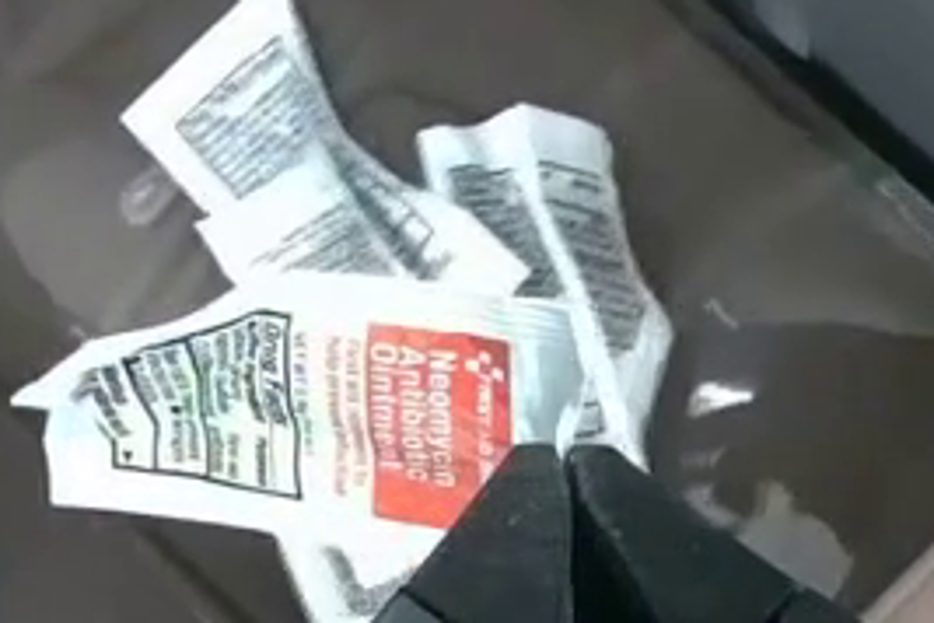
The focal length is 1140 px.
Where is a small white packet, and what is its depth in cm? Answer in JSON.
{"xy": [313, 418], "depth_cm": 16.4}
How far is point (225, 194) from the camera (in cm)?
17.5
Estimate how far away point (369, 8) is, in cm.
17.7
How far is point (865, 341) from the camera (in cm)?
17.3
